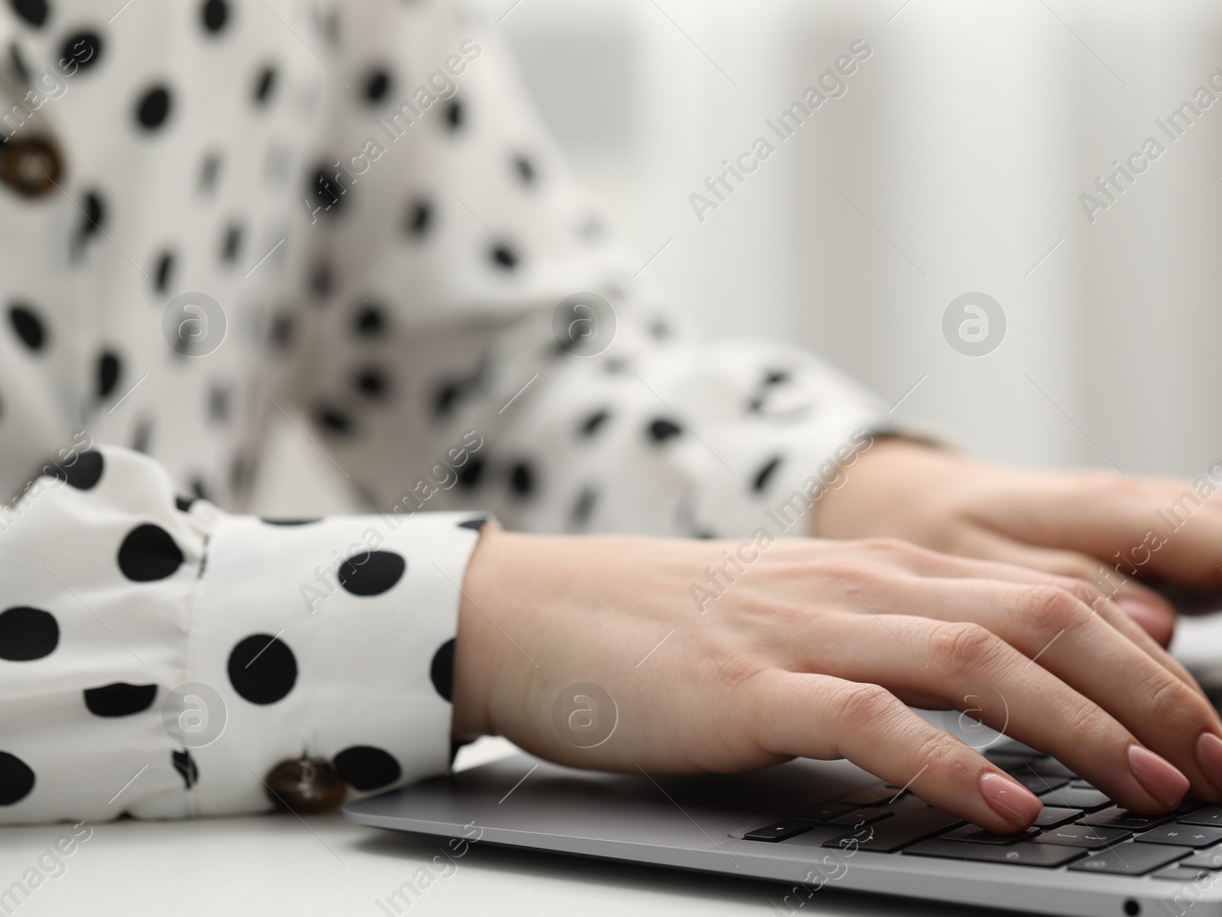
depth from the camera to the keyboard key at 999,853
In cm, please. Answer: around 40.3 cm
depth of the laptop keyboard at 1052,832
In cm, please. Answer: around 41.6 cm
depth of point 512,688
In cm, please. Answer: around 49.4 cm
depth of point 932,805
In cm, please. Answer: around 42.6 cm
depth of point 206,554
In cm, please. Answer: around 50.5 cm
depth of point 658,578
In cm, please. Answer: around 51.3 cm
